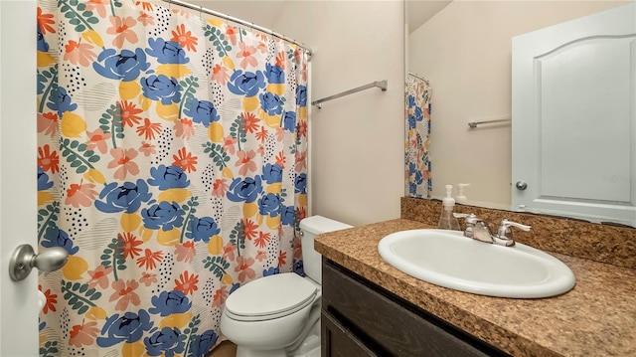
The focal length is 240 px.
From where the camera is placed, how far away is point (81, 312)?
1.00 metres

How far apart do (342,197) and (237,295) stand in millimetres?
757

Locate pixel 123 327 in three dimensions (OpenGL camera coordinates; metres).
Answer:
(-0.87, -0.67, -1.09)

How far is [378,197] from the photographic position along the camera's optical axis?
4.01 feet

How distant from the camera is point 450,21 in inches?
37.0

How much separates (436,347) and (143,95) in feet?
4.60

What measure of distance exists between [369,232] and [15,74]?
92 centimetres

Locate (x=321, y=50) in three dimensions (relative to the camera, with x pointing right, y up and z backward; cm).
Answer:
(2, 85, -160)

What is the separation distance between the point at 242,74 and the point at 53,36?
75 cm

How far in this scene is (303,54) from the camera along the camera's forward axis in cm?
162

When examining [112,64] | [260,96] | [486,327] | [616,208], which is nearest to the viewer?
[486,327]

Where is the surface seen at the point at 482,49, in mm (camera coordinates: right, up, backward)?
(578, 454, -852)

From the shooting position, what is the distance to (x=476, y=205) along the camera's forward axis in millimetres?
869

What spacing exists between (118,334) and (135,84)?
44.0 inches

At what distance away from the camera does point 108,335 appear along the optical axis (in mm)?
1053

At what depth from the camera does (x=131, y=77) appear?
1.08m

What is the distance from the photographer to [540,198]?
2.38 feet

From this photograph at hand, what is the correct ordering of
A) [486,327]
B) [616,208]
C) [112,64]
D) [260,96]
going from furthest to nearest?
1. [260,96]
2. [112,64]
3. [616,208]
4. [486,327]

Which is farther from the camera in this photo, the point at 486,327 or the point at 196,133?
the point at 196,133

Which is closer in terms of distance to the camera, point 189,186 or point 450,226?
point 450,226

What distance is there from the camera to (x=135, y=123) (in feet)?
3.60

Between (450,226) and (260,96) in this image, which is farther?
(260,96)

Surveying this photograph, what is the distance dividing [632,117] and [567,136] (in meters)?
0.11
